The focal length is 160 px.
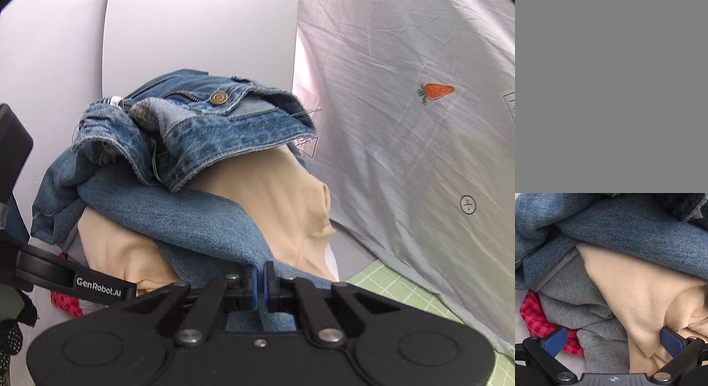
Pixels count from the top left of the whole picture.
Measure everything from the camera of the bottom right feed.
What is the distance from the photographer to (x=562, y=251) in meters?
0.17

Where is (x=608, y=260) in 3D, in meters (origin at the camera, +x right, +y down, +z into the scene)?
(-0.003, -0.024, 0.135)

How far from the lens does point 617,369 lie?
204 millimetres

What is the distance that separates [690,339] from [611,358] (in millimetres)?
132

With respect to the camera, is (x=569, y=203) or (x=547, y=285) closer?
(x=569, y=203)

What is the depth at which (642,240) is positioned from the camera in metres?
0.12

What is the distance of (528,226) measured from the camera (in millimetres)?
150

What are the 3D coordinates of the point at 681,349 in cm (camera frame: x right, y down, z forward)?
(4.3, 3.7, 9.0)

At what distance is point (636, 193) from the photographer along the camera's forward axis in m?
0.12

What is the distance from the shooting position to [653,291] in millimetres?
122

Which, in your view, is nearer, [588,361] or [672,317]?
[672,317]

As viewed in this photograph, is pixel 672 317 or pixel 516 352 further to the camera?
pixel 672 317

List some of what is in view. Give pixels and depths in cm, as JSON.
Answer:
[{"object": "red checked cloth", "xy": [537, 319], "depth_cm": 21.7}, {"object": "grey garment", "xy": [579, 301], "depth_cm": 18.8}, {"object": "beige garment", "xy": [647, 297], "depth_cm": 12.3}]

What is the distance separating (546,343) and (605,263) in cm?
7.8

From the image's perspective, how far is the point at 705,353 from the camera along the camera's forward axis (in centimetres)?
7.8

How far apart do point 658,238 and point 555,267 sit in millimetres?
125

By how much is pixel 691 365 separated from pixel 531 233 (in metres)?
0.19

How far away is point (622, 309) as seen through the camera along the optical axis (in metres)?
0.13
